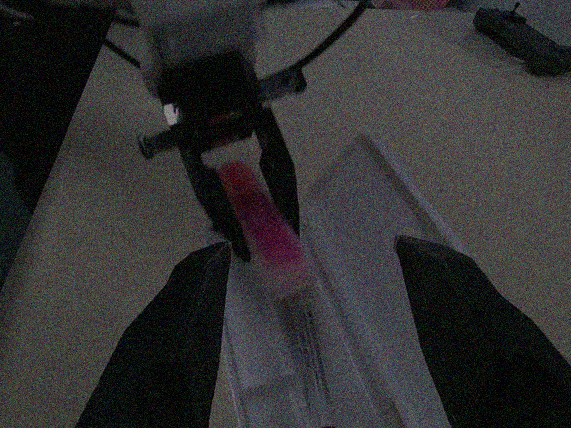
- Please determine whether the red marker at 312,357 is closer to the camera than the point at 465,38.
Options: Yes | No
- Yes
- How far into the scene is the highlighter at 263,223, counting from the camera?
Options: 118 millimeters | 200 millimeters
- 200 millimeters
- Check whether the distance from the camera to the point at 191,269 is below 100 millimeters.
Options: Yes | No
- Yes
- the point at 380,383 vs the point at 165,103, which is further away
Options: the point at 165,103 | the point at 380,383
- the point at 380,383
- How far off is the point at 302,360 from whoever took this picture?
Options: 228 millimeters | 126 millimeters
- 228 millimeters
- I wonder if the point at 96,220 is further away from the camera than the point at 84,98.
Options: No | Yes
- No
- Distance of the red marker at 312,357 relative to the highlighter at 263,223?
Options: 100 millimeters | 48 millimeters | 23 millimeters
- 100 millimeters
